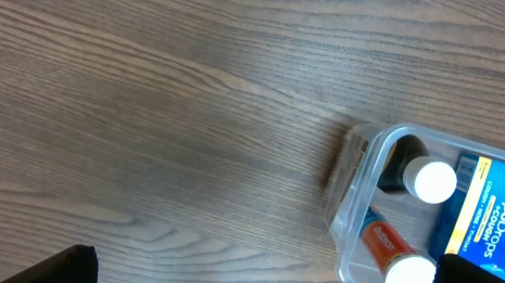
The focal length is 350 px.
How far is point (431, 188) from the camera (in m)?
0.24
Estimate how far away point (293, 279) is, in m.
0.37
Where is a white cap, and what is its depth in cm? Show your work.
Position in the image: (430, 180)
Edges: (407, 168), (453, 191)
Size in the image = √((453 − 407)² + (191 − 168)²) = 51 px
Actual size ≈ 3.4 cm
Depth = focal length × actual size / size in the image = 350 × 3.4 / 51 = 23.3 cm
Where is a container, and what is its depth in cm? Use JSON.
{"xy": [411, 215], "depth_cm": 36.6}
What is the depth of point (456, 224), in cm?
33.6
